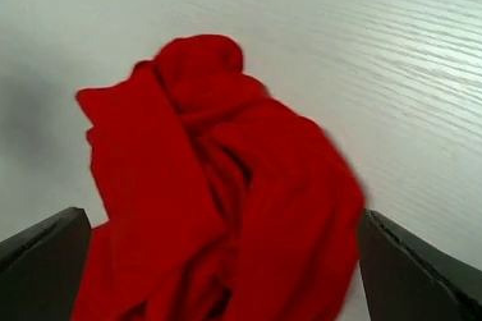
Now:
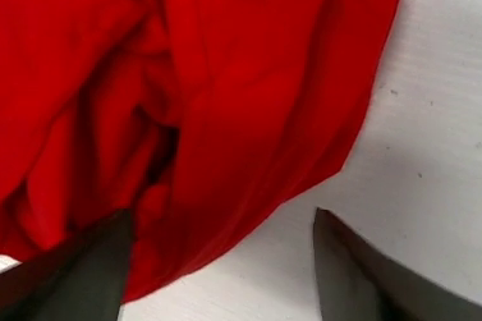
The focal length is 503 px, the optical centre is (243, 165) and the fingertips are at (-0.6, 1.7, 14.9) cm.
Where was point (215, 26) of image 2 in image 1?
[261, 246]
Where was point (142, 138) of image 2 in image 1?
[212, 292]
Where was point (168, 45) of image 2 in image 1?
[237, 246]
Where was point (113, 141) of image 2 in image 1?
[197, 290]
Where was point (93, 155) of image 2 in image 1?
[184, 294]
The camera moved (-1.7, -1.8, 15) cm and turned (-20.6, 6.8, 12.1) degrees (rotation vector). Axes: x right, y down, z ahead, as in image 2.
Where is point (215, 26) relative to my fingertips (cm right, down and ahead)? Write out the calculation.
In image 1: (261, 246)
Lens distortion: small
With the camera's turn undone = (261, 246) rotated by (20.6, -6.8, -12.1) degrees = (198, 65)
Disparity in y = 65 - 26 = 39 px
Pixels from centre = 65 - 165 = -100 px
Depth = (focal length * move down - pixels from centre * move ahead) / disparity = (503 * (-1.8) - (-100) * 15) / 39 = (-905.4 - (-1500)) / 39 = 594.6 / 39 = 15.2 cm
Right of the camera = (x - centre x) * depth / focal length = (215 - 243) * 15.2 / 503 = -0.8 cm
Down from the camera = (y - centre y) * depth / focal length = (26 - 165) * 15.2 / 503 = -4.2 cm
Offset = (right, down, depth) - fingertips = (-0.8, -4.2, 15.2) - (-0.6, 1.7, 14.9) = (-0.2, -5.9, 0.3) cm
Would the fingertips close on that exact spot? no
